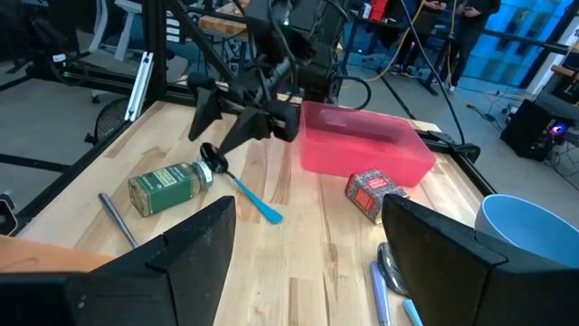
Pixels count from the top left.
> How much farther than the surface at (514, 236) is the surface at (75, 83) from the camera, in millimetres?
181
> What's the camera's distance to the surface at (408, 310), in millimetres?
346
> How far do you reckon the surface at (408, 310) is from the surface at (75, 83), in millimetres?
781
